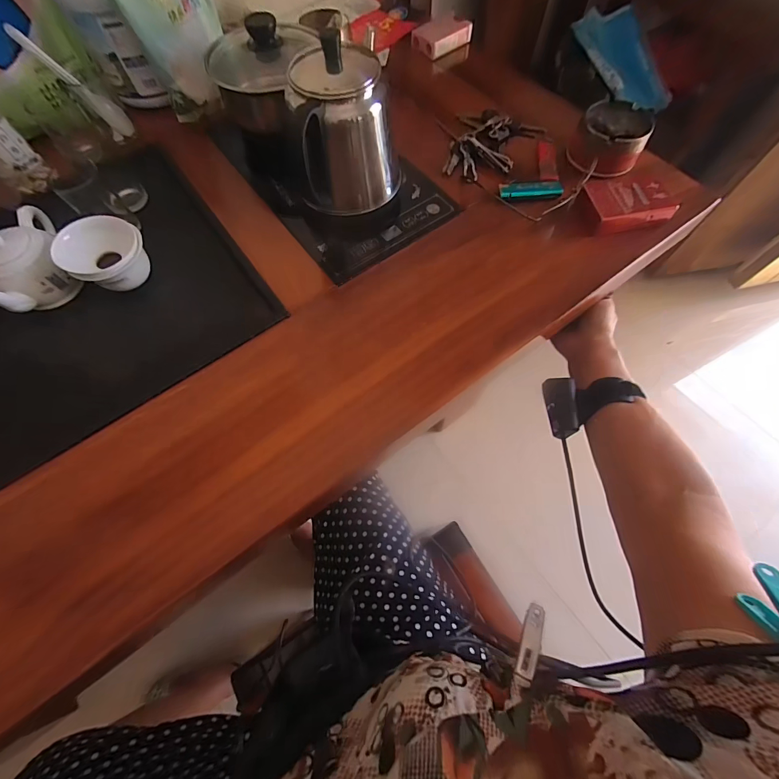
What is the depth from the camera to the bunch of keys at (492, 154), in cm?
47.3
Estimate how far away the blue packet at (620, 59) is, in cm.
74.6
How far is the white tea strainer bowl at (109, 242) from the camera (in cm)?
40.3
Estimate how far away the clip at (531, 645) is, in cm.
23.5
